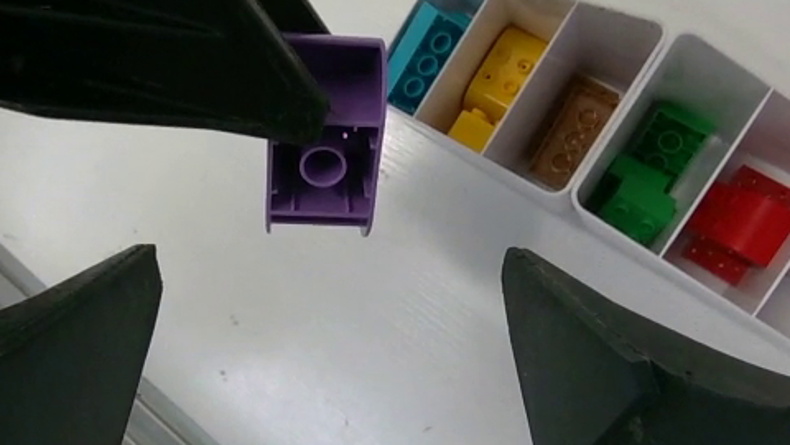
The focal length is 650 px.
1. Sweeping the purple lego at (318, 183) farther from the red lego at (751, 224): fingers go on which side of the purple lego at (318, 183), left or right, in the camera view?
Right.
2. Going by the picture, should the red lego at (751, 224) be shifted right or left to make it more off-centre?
Right.
